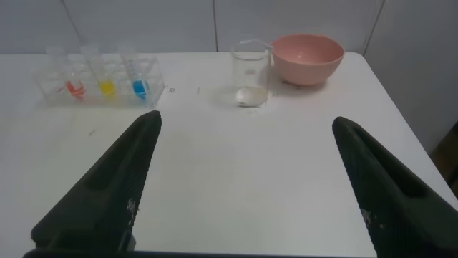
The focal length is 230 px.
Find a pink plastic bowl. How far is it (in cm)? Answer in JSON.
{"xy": [308, 54], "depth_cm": 54.9}
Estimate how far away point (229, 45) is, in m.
0.64
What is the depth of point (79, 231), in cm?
6.2
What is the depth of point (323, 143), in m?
0.39
